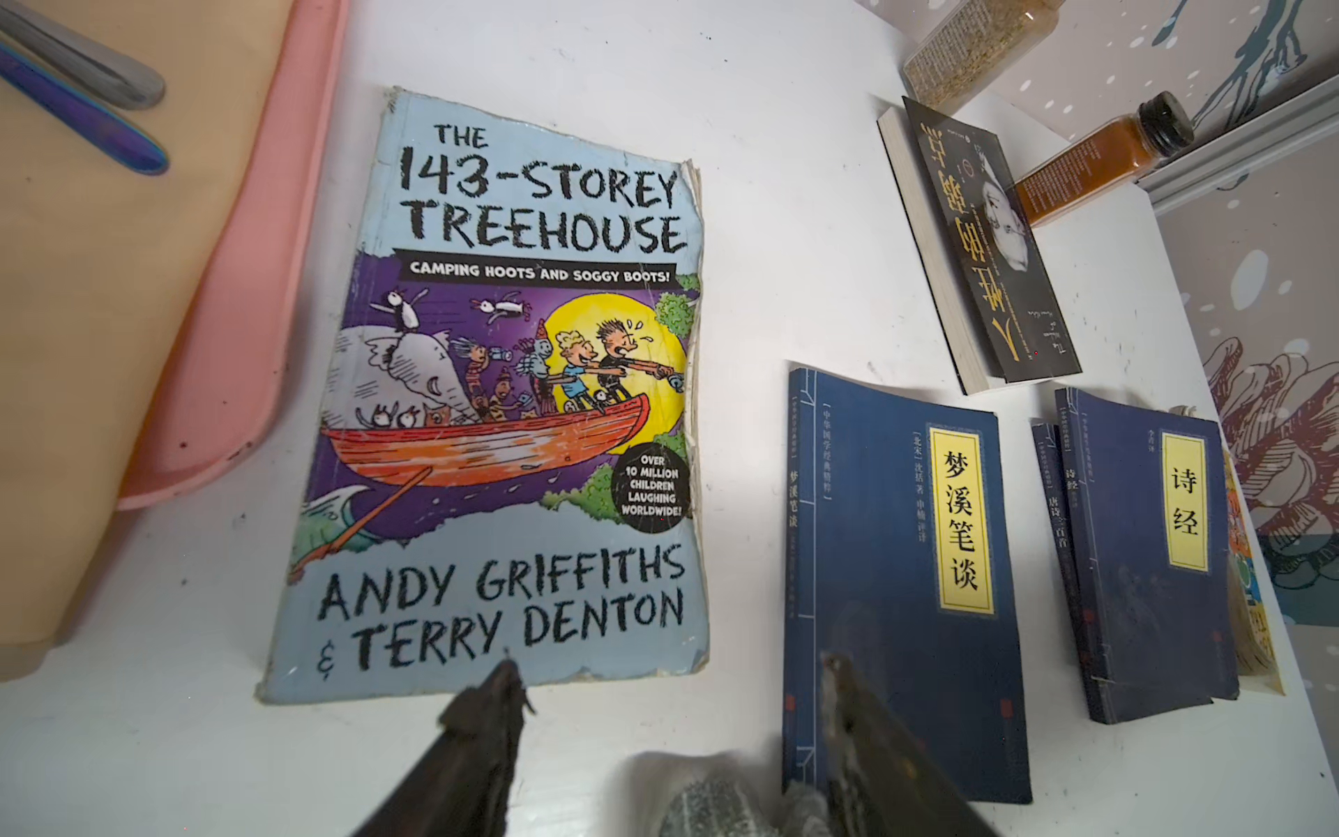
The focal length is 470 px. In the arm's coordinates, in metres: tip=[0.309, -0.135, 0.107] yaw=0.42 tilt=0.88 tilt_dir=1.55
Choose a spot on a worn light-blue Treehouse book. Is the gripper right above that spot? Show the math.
Worn light-blue Treehouse book: at (521, 399)
Going straight down, the gripper lands at: (559, 632)
Gap right in the picture ≈ -0.020 m
Gap up in the picture ≈ 0.079 m
Picture right, in the arm's axes = (cos(yaw), sin(yaw)) = (cos(0.42), sin(0.42)) = (0.913, 0.408)
Picture up, in the arm's axes = (-sin(yaw), cos(yaw)) = (-0.408, 0.913)
Move = gap right * picture right + gap up * picture up = -0.020 * (0.913, 0.408) + 0.079 * (-0.408, 0.913) = (-0.050, 0.064) m
New position = tip + move = (0.309, -0.135) + (-0.050, 0.064) = (0.259, -0.071) m
Length of the move = sqrt((-0.050)^2 + 0.064^2) = 0.081 m
Lined up (within 0.02 m)? 0.081 >= 0.02, so no
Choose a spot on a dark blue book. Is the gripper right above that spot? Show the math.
Dark blue book: at (899, 565)
Going straight down, the gripper lands at: (559, 632)
Gap right in the picture ≈ 0.180 m
Gap up in the picture ≈ 0.021 m
Picture right, in the arm's axes = (cos(yaw), sin(yaw)) = (cos(0.42), sin(0.42)) = (0.913, 0.408)
Picture up, in the arm's axes = (-sin(yaw), cos(yaw)) = (-0.408, 0.913)
Move = gap right * picture right + gap up * picture up = 0.180 * (0.913, 0.408) + 0.021 * (-0.408, 0.913) = (0.156, 0.093) m
New position = tip + move = (0.309, -0.135) + (0.156, 0.093) = (0.465, -0.042) m
Length of the move = sqrt(0.156^2 + 0.093^2) = 0.182 m
Lined up (within 0.02 m)? 0.182 >= 0.02, so no
